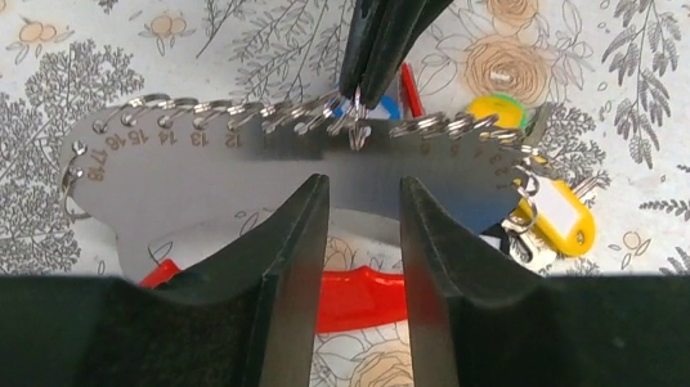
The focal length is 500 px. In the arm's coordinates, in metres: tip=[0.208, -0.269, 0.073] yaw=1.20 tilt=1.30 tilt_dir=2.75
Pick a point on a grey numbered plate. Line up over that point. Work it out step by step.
Grey numbered plate: pixel (152, 180)
Where the gripper would land: (358, 208)
Offset right in the image ≈ -0.072 m
Offset up in the image ≈ 0.009 m
Image right, in the arm's axes = (cos(yaw), sin(yaw)) = (cos(1.20), sin(1.20)) = (0.362, 0.932)
Image up, in the arm's axes = (-sin(yaw), cos(yaw)) = (-0.932, 0.362)
Move = offset right × image right + offset up × image up = -0.072 × (0.362, 0.932) + 0.009 × (-0.932, 0.362) = (-0.034, -0.064) m
Target = tip + move = (0.208, -0.269) + (-0.034, -0.064) = (0.174, -0.333) m
Distance to move = √((-0.034)² + (-0.064)²) = 0.072 m
Already lined up (within 0.02 m)? 0.072 ≥ 0.02, so no
